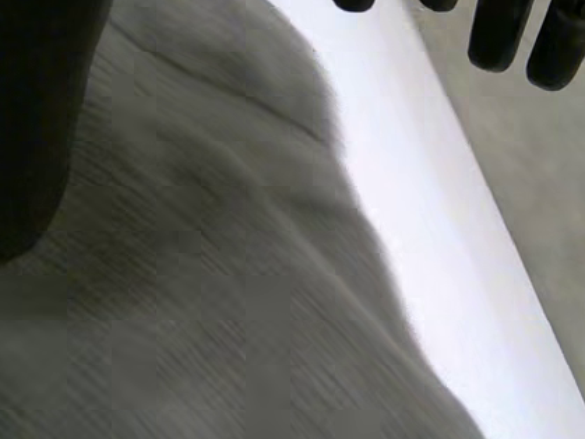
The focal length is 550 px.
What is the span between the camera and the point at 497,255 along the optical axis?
506 millimetres

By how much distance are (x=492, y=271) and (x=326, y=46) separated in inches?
9.51

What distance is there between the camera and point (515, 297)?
49.7 cm

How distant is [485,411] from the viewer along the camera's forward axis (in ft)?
1.116

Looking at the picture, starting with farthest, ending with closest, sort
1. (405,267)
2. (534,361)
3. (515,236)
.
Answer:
(515,236)
(534,361)
(405,267)

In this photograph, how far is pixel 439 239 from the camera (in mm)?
400

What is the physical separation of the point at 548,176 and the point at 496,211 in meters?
0.064

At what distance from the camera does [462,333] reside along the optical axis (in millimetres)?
364

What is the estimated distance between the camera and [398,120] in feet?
1.457

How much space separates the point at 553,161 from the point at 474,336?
0.272 metres

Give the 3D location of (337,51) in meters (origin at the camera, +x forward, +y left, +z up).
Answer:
(0.405, -0.034, 0.125)

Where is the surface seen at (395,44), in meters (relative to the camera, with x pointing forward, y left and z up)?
(0.553, -0.106, 0.180)

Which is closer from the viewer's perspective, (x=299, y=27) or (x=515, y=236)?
(x=299, y=27)

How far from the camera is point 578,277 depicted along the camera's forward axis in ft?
1.759

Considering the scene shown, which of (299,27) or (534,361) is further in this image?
(534,361)

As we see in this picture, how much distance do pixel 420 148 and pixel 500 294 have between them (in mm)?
142

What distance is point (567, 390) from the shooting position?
498mm
